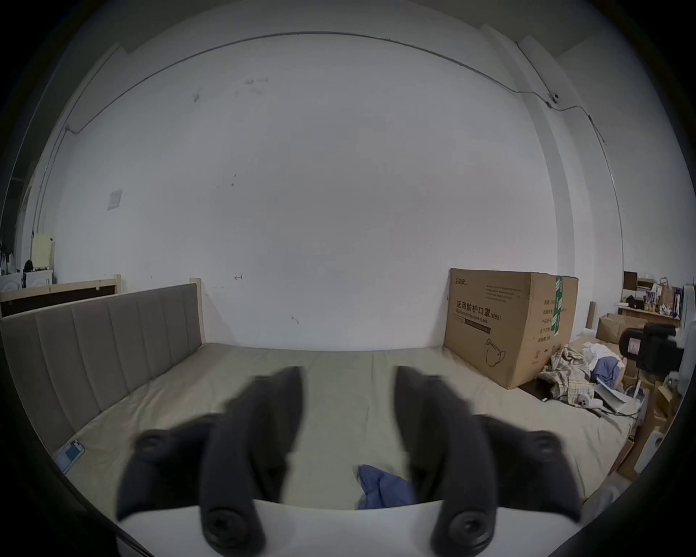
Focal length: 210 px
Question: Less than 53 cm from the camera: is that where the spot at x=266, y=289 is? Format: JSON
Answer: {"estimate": false}

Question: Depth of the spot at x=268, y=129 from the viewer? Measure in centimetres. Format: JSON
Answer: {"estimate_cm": 101.1}

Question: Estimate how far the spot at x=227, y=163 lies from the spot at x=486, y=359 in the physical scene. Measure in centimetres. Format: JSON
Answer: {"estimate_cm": 180.8}

